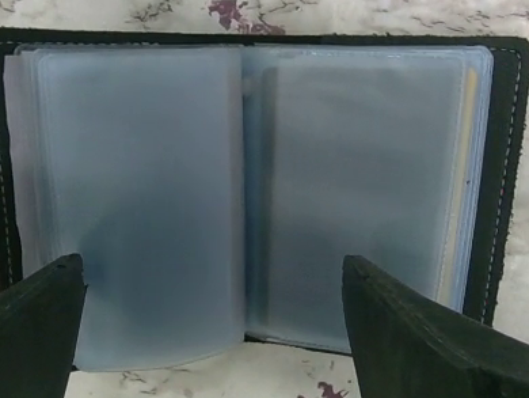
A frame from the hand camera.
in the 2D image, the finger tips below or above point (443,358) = above
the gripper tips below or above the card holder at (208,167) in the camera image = below
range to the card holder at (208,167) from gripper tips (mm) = 29
